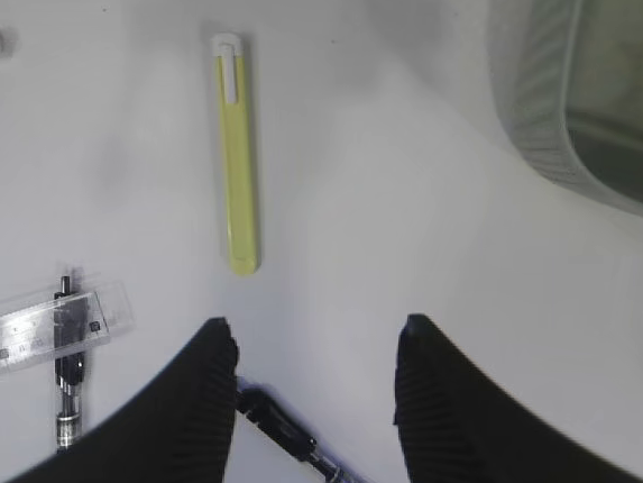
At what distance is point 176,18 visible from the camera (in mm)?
293

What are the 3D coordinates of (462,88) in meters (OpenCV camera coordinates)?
(0.077, -0.084, 0.298)

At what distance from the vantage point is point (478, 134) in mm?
301

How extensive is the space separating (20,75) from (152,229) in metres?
0.108

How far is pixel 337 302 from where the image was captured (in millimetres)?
307

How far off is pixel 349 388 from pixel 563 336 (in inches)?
4.82

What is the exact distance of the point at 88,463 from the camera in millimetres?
69

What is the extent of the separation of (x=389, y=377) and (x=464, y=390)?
231mm

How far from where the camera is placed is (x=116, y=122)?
0.975 ft

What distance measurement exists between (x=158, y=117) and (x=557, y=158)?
20.1 cm

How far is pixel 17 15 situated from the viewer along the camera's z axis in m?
0.291

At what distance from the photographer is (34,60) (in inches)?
11.56

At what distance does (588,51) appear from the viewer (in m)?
0.300

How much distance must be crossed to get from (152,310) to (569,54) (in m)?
0.238

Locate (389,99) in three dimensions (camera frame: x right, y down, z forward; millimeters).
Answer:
(37, -78, 298)

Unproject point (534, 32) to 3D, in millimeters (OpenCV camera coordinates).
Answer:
(101, -100, 260)

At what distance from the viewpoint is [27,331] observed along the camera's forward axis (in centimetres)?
29.9

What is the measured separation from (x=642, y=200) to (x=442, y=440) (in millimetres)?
278
